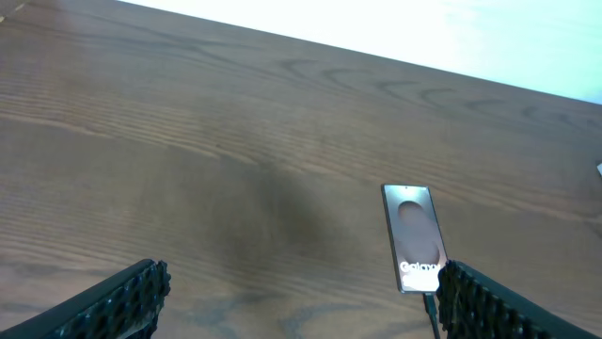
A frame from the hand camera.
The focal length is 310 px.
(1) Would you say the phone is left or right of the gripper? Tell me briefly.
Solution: Easy: right.
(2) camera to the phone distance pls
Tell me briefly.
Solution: Depth: 44.6 centimeters.
